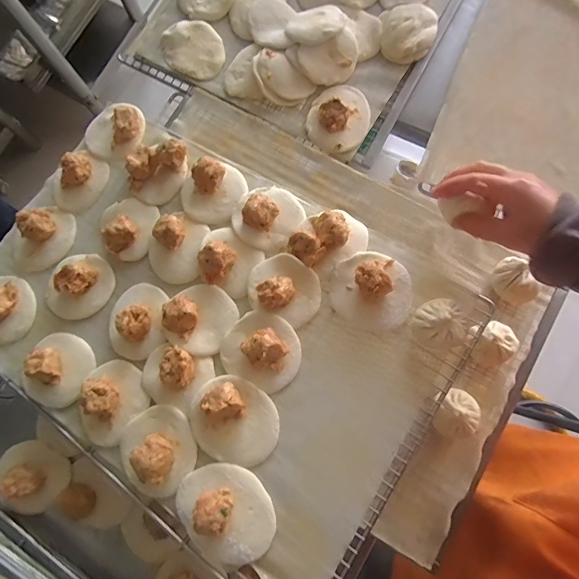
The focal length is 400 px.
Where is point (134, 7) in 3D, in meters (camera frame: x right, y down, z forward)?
(-0.499, -0.910, 1.278)

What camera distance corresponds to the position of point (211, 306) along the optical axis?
0.472 m

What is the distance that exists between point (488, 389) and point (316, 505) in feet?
0.837

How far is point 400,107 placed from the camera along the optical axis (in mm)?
589

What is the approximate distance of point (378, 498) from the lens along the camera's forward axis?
15.84 inches

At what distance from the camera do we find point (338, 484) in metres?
0.412

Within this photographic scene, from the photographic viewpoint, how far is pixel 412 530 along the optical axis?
1.507 ft

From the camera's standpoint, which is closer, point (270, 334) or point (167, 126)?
point (270, 334)

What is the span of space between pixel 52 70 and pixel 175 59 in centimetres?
88.5

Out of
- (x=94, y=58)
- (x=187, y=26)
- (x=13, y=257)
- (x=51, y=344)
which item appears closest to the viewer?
(x=51, y=344)

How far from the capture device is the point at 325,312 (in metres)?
0.460

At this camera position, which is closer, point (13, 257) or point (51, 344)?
point (51, 344)

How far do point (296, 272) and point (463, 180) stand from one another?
0.201m

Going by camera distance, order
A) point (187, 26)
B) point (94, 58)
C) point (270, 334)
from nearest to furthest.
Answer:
point (270, 334), point (187, 26), point (94, 58)

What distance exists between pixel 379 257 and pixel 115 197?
1.235 ft

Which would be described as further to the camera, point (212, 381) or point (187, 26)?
point (187, 26)

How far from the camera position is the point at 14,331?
0.510m

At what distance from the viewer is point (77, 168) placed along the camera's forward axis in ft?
1.755

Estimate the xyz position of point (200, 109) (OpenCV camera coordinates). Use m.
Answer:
(-0.132, -0.267, 0.587)

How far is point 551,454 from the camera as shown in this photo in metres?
0.549

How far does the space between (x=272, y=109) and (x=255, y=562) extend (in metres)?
0.570

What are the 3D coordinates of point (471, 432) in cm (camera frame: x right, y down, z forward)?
(21.3, 16.7, 46.3)

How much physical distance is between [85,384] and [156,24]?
0.540 metres
